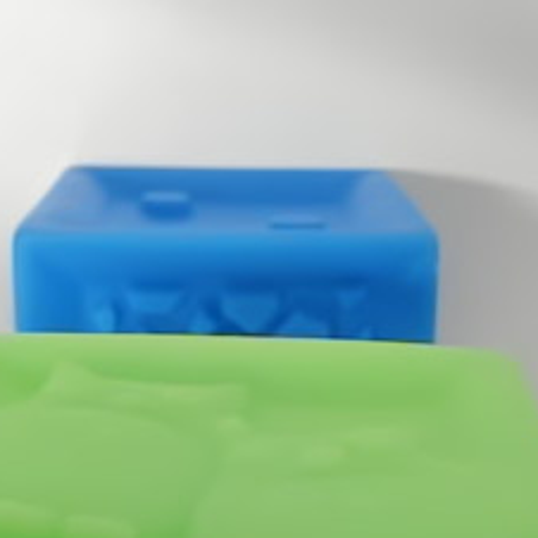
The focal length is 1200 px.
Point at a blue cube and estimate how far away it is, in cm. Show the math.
Position in the image: (320, 253)
Endpoints: (15, 245), (436, 257)
Size in the image = sqrt((436 - 15)^2 + (257 - 245)^2) = 421 px
True size ≈ 5.3 cm
Depth = focal length * true size / size in the image = 1200 * 5.3 / 421 = 15.1 cm
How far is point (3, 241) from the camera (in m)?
0.203
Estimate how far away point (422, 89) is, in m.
0.195
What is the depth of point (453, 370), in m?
0.103
